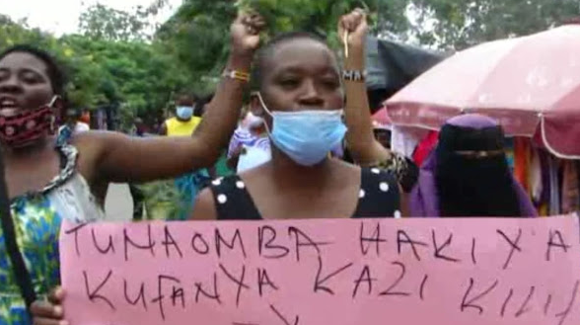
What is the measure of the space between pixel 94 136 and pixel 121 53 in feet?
143

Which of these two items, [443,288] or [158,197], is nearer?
[443,288]

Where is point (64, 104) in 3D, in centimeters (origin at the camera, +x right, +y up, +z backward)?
(-62, 16, -264)

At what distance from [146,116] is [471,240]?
42307mm

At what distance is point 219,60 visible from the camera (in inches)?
465

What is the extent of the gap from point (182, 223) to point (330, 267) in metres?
0.35

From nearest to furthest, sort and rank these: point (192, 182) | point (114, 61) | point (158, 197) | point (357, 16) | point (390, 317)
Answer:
point (390, 317)
point (357, 16)
point (158, 197)
point (192, 182)
point (114, 61)

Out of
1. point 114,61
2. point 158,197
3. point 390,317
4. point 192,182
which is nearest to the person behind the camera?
point 390,317

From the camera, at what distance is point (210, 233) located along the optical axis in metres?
2.19

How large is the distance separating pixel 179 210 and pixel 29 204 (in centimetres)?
152

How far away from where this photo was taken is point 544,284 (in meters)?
2.20

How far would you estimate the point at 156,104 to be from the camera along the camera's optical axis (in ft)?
143

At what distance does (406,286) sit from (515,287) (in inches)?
9.6

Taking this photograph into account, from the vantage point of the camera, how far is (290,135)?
2.29 m

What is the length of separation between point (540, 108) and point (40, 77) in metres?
4.24

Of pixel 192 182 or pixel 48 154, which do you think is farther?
pixel 192 182

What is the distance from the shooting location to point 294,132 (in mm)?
2284

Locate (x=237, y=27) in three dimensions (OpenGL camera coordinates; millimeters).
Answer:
(-142, 365, -2606)

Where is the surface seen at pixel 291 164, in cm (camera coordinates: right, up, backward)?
(0, 0, -239)

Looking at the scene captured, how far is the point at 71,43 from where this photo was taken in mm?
38397

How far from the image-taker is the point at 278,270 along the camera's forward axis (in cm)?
219

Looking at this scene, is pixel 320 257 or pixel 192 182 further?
pixel 192 182

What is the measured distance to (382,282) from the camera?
2187 millimetres
